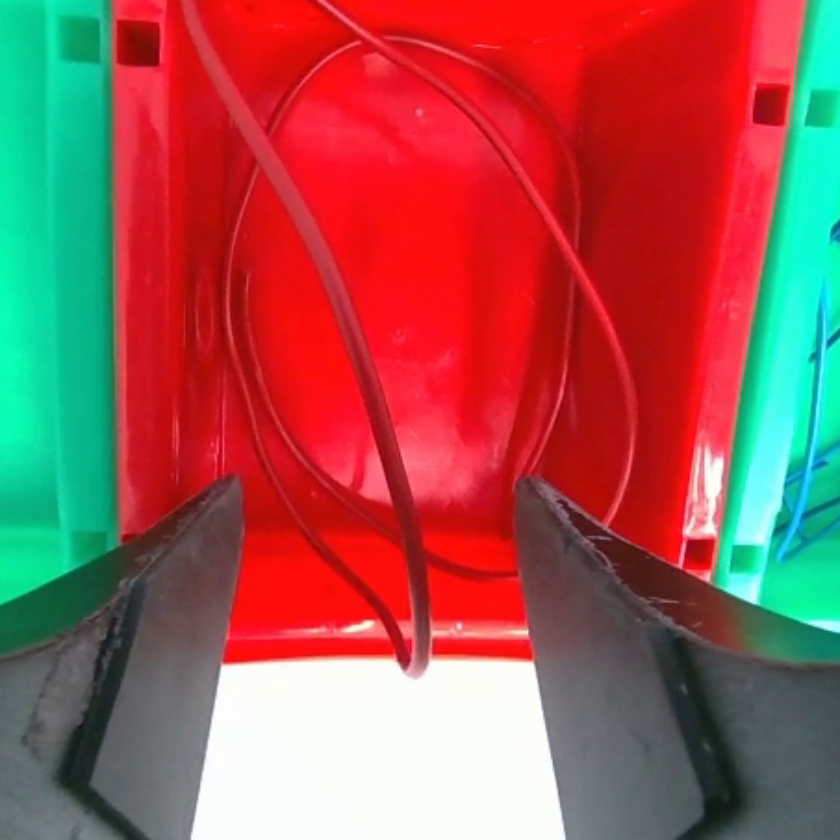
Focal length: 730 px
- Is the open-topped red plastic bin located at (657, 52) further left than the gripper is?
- Nope
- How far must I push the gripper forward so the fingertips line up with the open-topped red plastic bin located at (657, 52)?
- 0.078 meters
